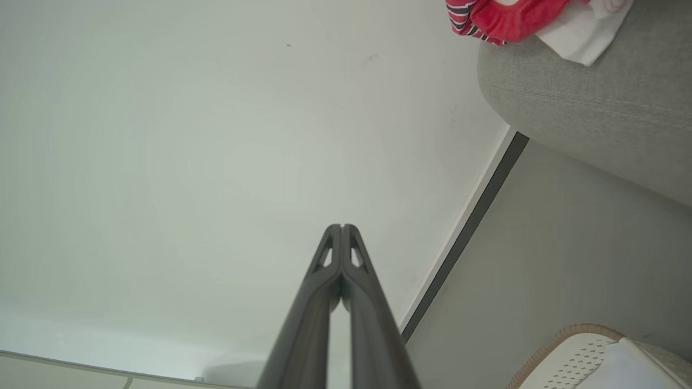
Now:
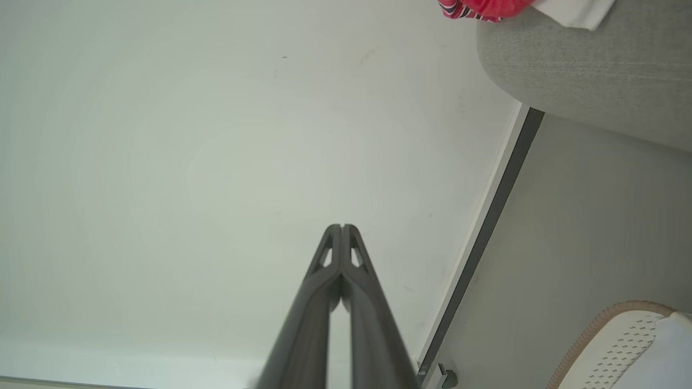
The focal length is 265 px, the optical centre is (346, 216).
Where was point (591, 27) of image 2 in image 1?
[587, 63]
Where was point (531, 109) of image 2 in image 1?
[517, 133]
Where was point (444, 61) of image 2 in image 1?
[444, 75]
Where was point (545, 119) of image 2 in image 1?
[528, 144]
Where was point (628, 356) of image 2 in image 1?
[576, 377]
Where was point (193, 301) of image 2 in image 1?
[158, 279]
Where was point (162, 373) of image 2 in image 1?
[114, 350]
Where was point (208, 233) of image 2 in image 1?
[184, 210]
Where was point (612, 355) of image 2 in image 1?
[562, 373]
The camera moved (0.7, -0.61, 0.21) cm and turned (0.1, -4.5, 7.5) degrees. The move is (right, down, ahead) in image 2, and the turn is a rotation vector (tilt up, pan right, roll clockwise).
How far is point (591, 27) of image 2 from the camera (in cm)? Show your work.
Match in image 1: (587, 63)
Lens distortion: too large to triangulate
Depth ≈ 16.4 cm
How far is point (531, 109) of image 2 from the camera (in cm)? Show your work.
Match in image 1: (517, 133)
Lens distortion: small
Corrected for the turn = (517, 133) rotated by (-0.1, 4.5, -7.5) degrees = (535, 105)
Parallax in x = 535 − 531 = 4 px, too small to triangulate
Depth ≈ 58.7 cm
